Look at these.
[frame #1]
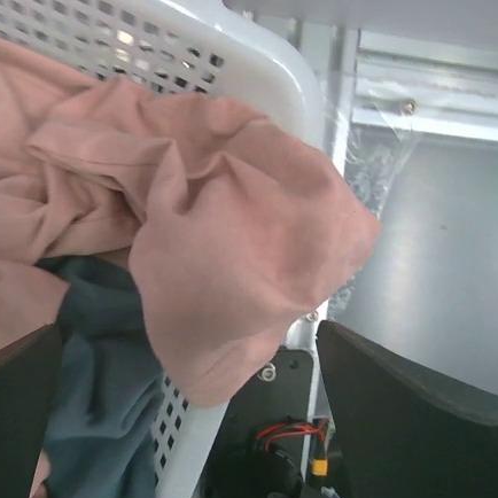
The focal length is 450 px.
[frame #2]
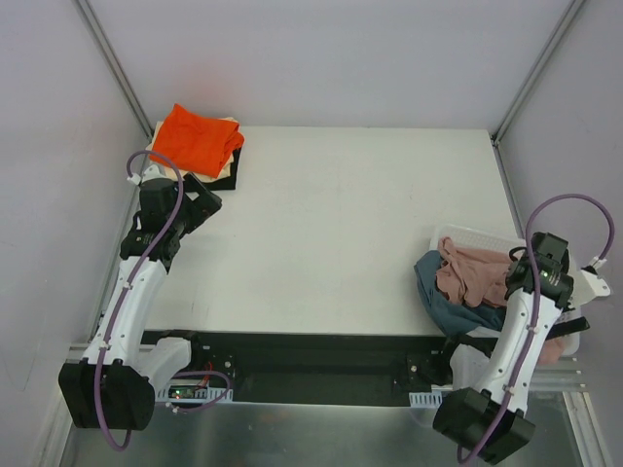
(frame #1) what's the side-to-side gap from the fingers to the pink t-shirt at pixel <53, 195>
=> Left: 62mm
